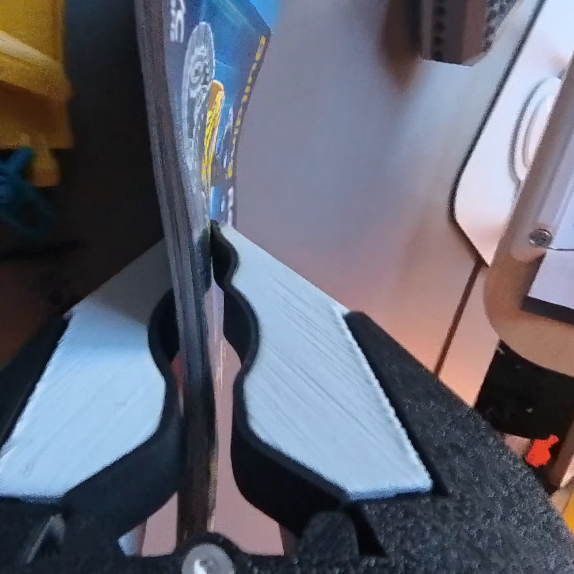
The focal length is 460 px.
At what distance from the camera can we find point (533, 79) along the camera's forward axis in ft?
1.331

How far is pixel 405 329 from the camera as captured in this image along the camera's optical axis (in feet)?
1.281

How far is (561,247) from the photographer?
1.028 ft

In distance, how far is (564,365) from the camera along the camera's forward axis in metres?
0.331

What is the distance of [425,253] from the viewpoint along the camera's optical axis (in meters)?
0.371

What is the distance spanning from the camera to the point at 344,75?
234mm

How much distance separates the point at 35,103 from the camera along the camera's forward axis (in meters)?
0.124

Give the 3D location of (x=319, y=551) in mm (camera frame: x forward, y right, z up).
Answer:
(59, 3, -32)

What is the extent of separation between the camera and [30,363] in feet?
0.255

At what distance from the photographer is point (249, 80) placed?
5.78 inches
